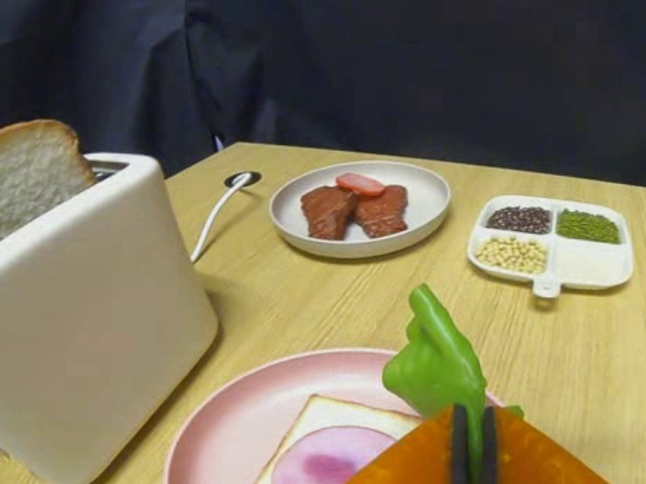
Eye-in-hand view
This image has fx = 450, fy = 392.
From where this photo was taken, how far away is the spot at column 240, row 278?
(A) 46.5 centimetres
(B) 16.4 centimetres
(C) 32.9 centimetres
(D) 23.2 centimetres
(A)
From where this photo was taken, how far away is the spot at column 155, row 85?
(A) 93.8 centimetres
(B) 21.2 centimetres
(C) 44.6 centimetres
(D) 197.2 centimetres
(A)
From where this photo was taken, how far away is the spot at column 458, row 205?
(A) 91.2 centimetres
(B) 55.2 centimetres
(B)
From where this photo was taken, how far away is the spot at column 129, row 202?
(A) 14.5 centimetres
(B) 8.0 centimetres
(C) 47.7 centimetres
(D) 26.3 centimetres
(D)
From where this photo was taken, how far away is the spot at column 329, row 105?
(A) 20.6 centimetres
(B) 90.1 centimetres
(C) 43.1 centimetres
(B)
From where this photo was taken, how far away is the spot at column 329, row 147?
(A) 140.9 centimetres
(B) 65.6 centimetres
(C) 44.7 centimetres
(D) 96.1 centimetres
(D)
